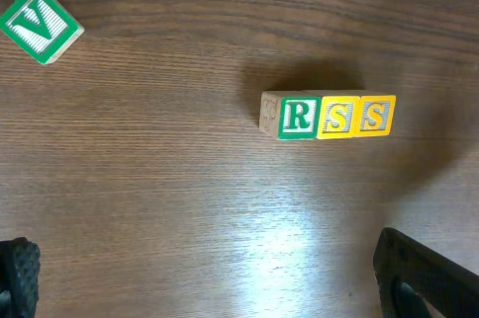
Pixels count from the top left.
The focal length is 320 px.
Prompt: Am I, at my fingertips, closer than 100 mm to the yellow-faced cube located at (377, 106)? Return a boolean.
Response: false

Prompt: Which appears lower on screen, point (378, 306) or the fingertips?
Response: point (378, 306)

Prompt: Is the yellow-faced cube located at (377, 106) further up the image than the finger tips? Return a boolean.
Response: true

